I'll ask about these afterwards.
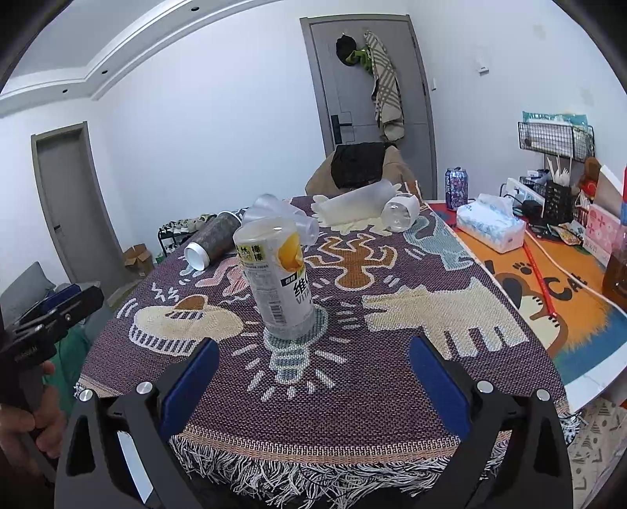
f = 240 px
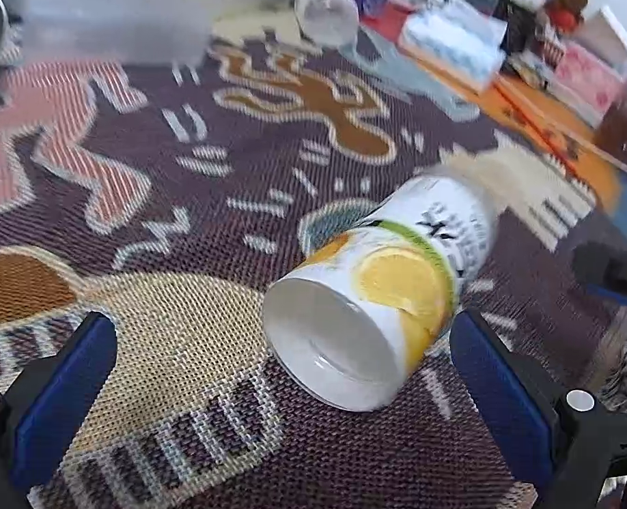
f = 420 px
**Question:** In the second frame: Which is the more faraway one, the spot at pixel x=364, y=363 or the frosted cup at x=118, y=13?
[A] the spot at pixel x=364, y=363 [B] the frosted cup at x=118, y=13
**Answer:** B

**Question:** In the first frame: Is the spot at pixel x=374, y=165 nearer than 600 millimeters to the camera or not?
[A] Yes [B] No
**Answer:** B

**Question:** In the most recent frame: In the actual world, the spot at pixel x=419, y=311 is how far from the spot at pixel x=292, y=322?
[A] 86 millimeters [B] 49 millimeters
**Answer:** B

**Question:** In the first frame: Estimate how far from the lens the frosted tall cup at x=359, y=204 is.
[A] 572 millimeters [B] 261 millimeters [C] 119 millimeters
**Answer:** A

